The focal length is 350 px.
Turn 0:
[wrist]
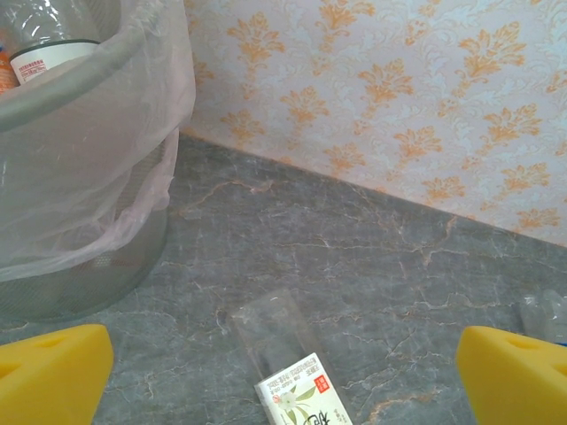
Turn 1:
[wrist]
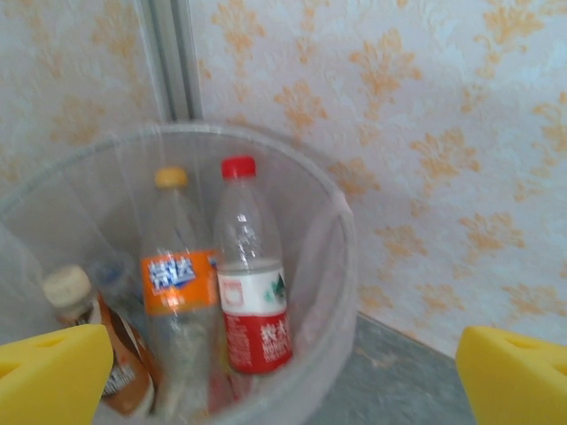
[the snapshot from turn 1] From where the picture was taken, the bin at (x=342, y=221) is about 25.4 cm away.
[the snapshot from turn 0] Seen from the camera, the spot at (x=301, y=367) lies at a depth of 31.3 cm.
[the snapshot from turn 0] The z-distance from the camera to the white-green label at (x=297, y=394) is 30.2 cm.
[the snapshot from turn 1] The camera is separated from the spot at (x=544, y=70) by 23.1 cm.
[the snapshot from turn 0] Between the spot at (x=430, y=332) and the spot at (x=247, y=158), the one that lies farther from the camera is the spot at (x=247, y=158).
